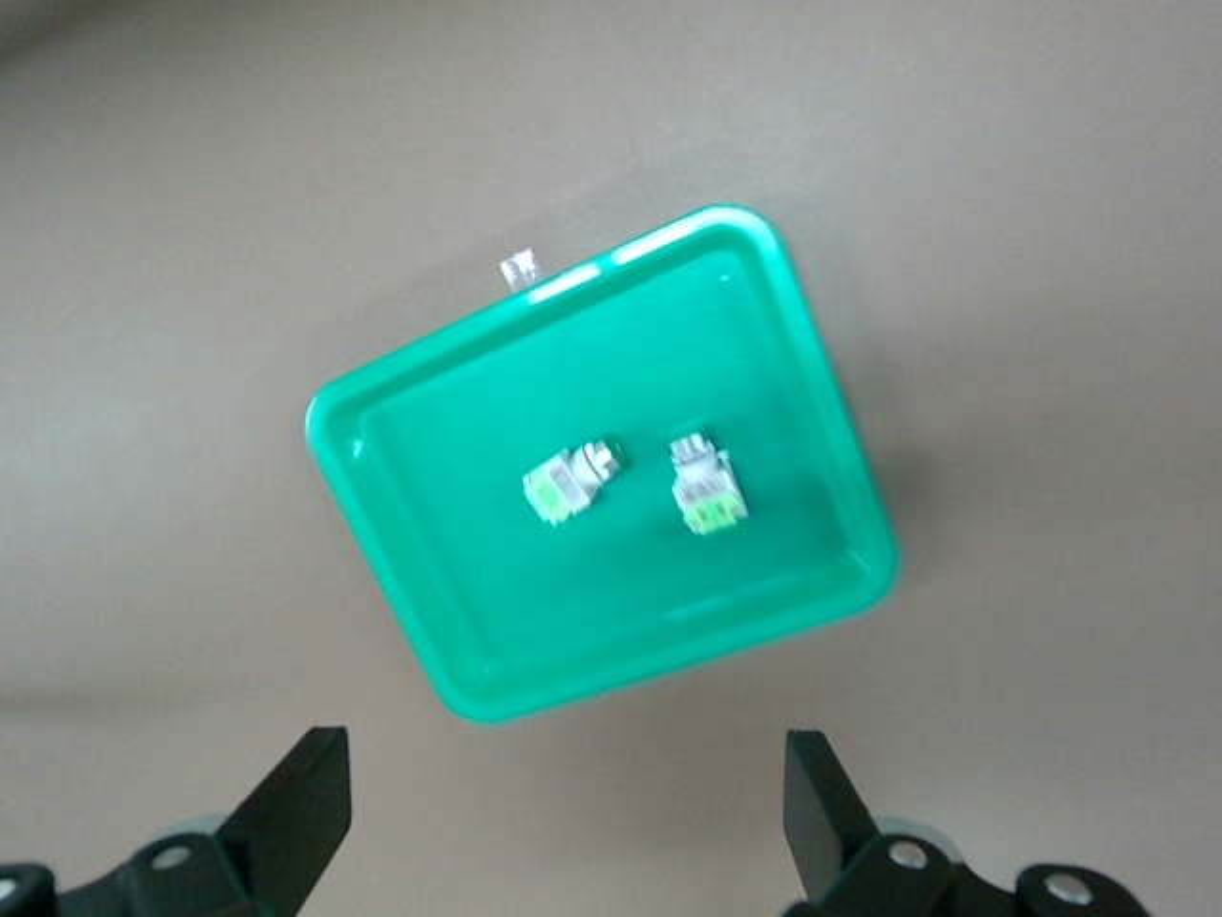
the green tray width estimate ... 33 cm
